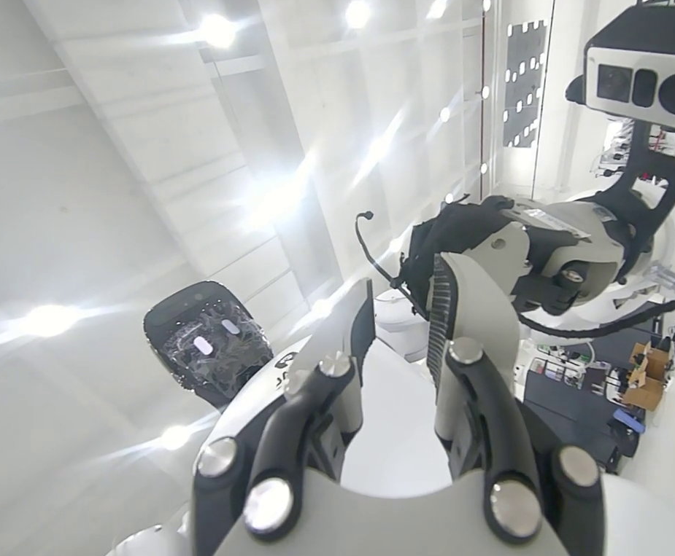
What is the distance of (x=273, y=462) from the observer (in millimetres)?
68

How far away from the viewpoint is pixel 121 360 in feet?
14.174

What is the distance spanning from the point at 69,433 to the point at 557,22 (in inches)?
373.72

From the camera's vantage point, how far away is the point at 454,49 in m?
6.067

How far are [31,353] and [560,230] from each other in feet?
15.665

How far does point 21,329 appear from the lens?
3734mm

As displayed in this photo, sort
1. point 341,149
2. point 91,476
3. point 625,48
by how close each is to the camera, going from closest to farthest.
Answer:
1. point 625,48
2. point 91,476
3. point 341,149

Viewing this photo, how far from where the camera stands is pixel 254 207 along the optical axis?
489.0cm

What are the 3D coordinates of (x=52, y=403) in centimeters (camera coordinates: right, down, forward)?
(-282.4, 128.4, 395.4)

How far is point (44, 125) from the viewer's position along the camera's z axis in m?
3.654

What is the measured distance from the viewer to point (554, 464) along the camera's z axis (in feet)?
0.191

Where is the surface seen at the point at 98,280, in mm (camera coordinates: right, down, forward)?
(-2538, 22, 4132)

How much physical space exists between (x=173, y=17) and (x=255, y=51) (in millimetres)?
869

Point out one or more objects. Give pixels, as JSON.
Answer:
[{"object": "tie", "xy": [378, 267]}]

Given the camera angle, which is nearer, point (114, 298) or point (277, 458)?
point (277, 458)

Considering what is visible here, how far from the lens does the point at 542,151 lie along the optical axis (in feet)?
20.951

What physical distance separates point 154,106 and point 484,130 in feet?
21.294

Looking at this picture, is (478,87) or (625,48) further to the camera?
(478,87)
